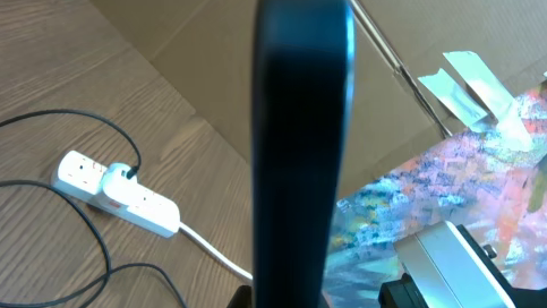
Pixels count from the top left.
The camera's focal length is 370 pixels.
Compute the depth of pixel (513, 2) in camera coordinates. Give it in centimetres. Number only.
76.6
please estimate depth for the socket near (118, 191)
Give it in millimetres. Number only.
511
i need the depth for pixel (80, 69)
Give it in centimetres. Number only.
67.8
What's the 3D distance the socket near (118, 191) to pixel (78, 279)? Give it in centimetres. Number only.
12.4
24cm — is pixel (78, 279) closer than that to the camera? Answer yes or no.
No.
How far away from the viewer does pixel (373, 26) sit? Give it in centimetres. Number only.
81.3
